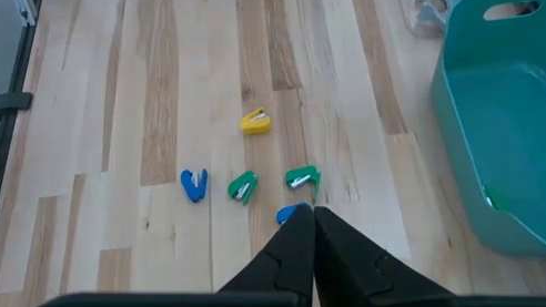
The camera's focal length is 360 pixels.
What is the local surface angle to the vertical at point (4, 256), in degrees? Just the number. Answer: 90
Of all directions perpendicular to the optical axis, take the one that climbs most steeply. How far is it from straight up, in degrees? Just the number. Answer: 66
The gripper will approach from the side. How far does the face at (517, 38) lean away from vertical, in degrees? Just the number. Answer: 4
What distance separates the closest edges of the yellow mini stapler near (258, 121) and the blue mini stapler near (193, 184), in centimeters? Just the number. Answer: 6.7
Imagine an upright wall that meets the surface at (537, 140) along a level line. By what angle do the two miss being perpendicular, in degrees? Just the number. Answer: 2
